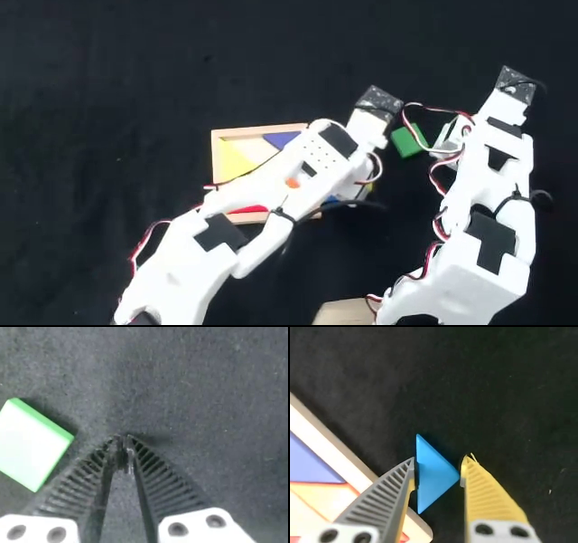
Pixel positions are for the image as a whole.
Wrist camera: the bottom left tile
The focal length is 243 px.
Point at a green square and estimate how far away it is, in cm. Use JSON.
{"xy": [25, 444], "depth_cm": 11.9}
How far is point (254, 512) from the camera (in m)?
0.127
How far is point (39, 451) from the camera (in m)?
0.119
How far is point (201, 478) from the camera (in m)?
0.125
